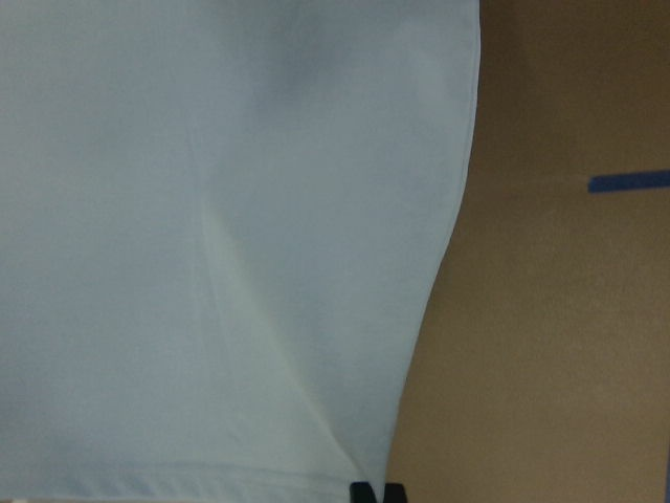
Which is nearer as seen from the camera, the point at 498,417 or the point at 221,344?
the point at 221,344

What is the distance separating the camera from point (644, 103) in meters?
0.252

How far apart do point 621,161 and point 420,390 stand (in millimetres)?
179

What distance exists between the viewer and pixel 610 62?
0.252 meters

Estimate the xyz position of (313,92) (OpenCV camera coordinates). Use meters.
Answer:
(-0.013, -0.087, 0.267)

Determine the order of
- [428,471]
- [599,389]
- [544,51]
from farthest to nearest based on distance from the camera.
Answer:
[428,471] > [599,389] > [544,51]

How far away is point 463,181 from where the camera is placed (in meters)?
0.272

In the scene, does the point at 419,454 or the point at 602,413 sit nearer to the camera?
the point at 602,413

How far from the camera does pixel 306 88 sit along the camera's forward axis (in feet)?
0.877

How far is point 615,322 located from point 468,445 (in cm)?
11.9

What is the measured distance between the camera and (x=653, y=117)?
9.93 inches

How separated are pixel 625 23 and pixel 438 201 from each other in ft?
0.429

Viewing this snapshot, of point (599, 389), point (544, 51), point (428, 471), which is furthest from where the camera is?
point (428, 471)

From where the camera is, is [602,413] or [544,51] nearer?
[544,51]

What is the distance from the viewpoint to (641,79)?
25.0 cm

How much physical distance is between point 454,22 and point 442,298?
0.156m

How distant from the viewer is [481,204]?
28.1 centimetres

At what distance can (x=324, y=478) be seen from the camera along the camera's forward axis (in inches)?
10.02

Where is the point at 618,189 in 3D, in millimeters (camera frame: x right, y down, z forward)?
(154, -33, 264)

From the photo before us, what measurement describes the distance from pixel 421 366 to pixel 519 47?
195 mm

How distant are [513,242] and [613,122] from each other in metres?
0.082

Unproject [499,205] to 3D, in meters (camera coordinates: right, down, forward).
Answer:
(0.094, -0.025, 0.279)

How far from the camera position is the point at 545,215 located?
274 millimetres
